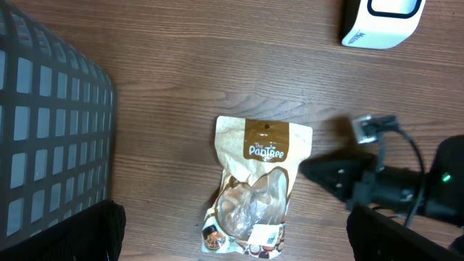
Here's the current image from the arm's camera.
| fingers to the grey basket @ 59,95 forward along the gripper's pointing direction | 5.8 in |
| the packet @ 263,147 along-axis offset from the gripper tips | 9.9 in |
| TCP to the barcode @ 271,240 along tool axis | 7.5 in |
